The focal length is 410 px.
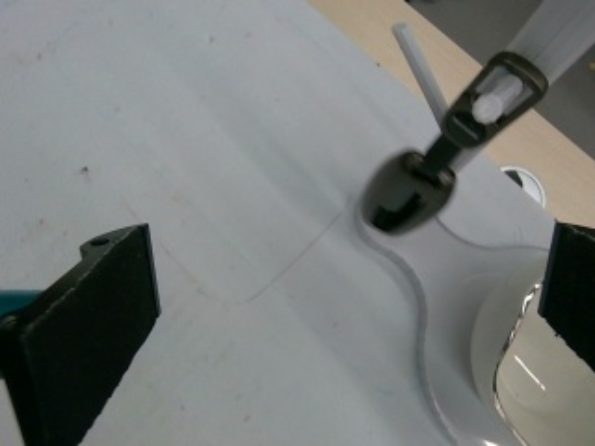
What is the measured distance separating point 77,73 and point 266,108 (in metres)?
0.161

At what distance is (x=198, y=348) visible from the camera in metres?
0.286

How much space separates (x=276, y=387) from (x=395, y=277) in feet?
0.389

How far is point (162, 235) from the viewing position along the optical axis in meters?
0.303

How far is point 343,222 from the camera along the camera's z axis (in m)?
0.311

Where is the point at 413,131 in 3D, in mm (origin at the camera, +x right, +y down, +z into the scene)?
(97, -77, 335)

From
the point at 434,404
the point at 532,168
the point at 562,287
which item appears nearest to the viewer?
the point at 562,287

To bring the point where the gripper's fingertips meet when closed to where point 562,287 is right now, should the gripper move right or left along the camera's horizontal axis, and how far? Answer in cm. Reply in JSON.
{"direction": "right", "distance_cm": 4.8}

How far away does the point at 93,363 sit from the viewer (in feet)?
0.234

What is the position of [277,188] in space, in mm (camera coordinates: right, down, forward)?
(-15, -27, 316)

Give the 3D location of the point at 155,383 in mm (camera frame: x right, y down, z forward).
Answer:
(-98, 111, 279)

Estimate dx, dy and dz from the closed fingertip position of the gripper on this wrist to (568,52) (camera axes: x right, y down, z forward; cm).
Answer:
(7.1, -5.8, 0.7)

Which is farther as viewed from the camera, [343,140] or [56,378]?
[343,140]

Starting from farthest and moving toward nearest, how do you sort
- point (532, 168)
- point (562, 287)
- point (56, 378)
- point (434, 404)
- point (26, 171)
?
point (532, 168) → point (26, 171) → point (434, 404) → point (562, 287) → point (56, 378)

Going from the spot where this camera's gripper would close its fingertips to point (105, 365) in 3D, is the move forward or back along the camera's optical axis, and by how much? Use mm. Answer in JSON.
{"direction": "back", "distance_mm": 38}

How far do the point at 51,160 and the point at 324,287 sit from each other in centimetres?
23.3

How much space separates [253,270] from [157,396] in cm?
10.8

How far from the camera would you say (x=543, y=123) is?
1.222 feet

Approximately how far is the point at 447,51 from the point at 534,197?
0.500ft

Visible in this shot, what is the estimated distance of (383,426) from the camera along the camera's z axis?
11.07 inches

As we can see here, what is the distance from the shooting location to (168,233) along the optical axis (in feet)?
0.995

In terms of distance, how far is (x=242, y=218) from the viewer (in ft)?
1.011

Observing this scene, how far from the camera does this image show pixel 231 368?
285 millimetres

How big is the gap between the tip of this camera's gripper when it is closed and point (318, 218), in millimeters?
198

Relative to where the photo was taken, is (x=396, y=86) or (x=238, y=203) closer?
(x=238, y=203)

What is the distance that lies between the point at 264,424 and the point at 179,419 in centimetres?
5.8

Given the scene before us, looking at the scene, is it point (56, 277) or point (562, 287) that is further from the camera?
point (56, 277)
